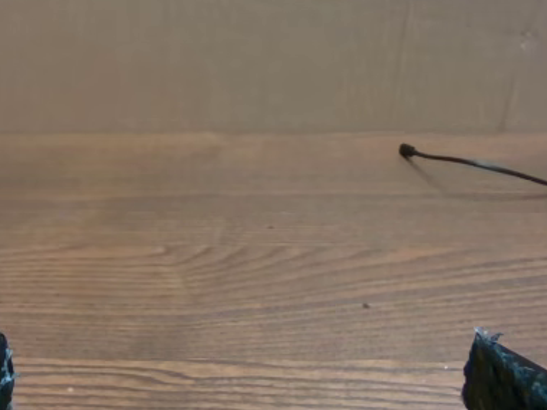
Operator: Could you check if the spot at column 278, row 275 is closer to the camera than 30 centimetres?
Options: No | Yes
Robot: No
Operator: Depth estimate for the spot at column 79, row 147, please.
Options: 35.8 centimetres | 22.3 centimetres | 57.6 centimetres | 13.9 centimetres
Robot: 57.6 centimetres
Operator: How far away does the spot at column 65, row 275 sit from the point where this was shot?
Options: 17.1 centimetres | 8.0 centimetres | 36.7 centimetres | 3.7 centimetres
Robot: 36.7 centimetres
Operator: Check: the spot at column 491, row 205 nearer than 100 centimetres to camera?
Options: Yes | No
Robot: Yes
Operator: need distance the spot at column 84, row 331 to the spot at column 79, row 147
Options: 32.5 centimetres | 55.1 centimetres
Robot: 32.5 centimetres
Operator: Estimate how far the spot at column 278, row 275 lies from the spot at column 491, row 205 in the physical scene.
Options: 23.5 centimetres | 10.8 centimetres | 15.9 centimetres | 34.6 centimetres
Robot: 23.5 centimetres
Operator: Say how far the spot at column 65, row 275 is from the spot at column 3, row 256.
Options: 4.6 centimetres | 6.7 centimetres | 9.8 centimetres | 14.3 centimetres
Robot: 6.7 centimetres
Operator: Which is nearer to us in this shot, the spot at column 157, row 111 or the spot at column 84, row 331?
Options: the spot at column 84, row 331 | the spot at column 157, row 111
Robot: the spot at column 84, row 331
